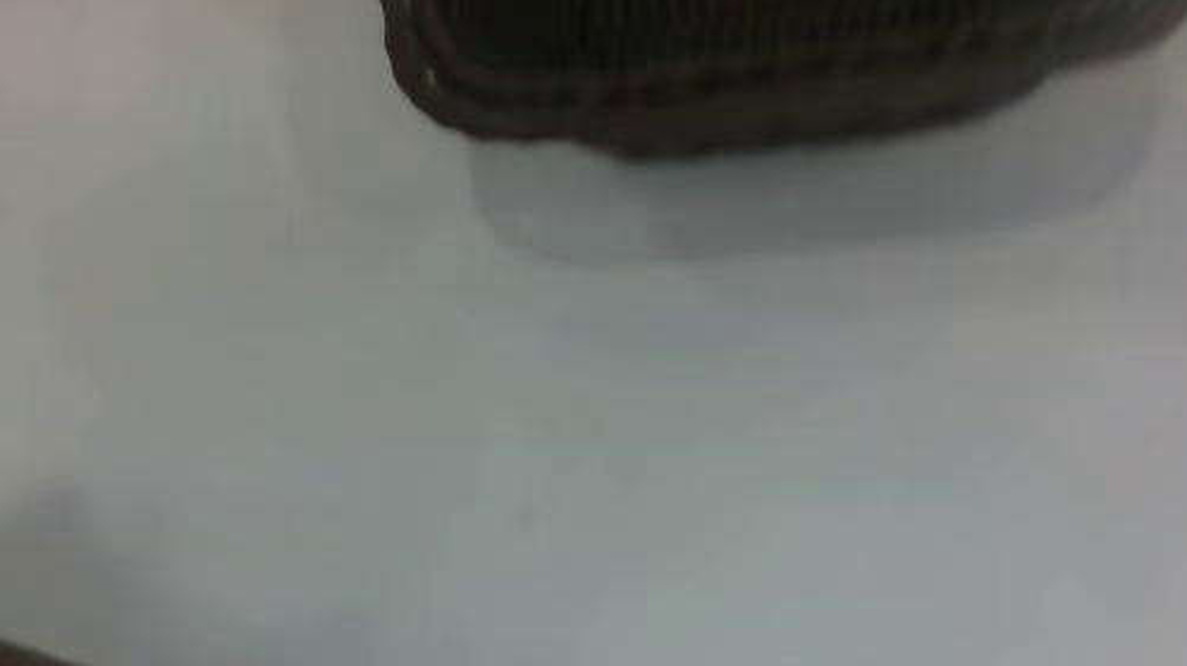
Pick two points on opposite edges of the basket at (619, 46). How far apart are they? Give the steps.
Real size ≈ 17.2 cm
Edges: (388, 47), (1142, 47)
Apparent size = 1142 − 388 = 754 px
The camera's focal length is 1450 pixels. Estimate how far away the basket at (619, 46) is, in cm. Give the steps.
Distance from the camera = focal length × real size / apparent size = 1450 × 17.2 / 754 = 33.1 cm
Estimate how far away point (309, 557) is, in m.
0.444
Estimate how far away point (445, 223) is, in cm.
45.5
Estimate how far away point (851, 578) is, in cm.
40.6
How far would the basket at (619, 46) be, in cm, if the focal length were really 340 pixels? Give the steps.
Distance from the camera = focal length × real size / apparent size = 340 × 17.2 / 754 = 7.8 cm
